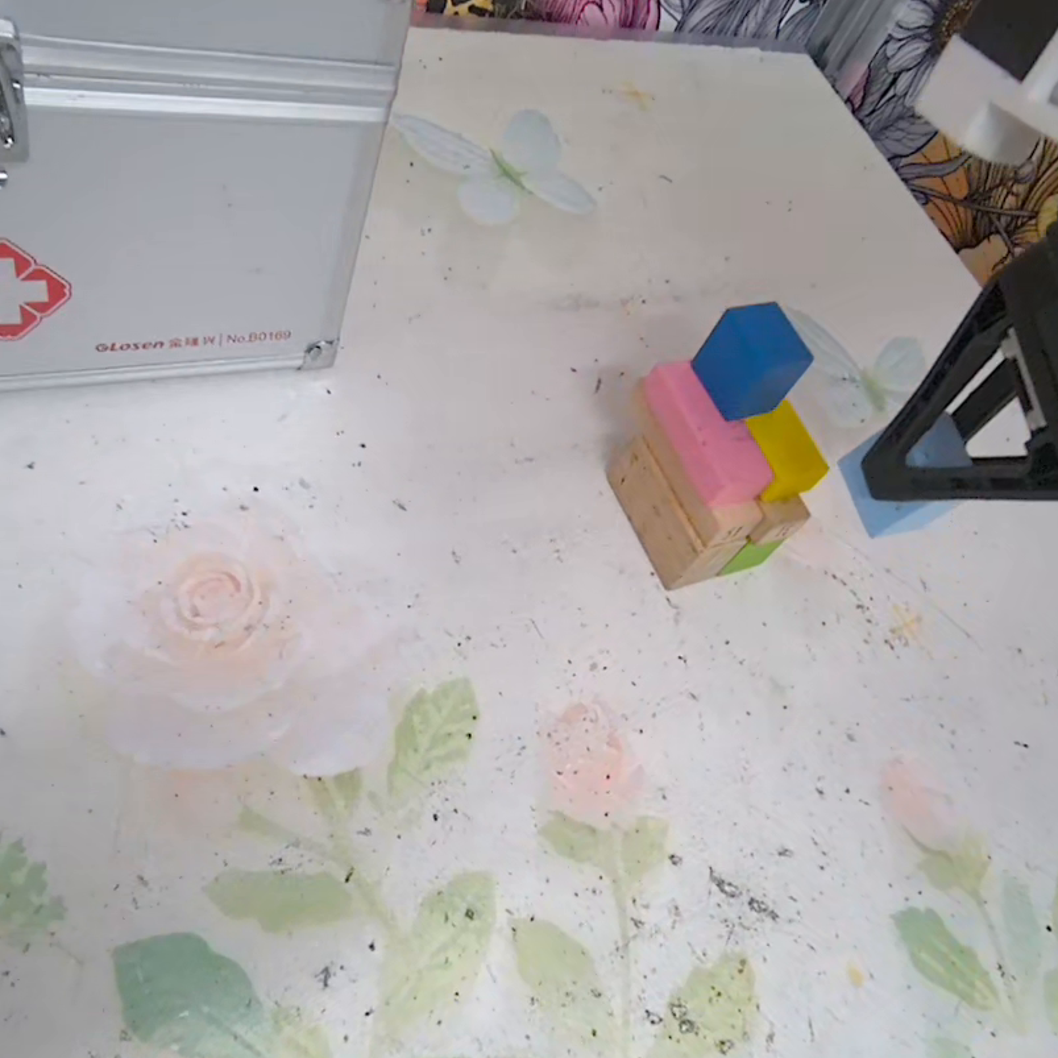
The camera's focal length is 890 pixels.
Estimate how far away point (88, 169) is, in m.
0.271
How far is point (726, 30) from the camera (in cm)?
68.7
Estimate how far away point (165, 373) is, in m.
0.354
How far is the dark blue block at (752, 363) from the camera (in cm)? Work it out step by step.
Physical size ≈ 4.0 cm
Opposite edges: (722, 317), (779, 404)
Size in the image = √((779 - 722)² + (404 - 317)²) = 104 px
Depth = focal length × physical size / size in the image = 890 × 4.0 / 104 = 34.2 cm
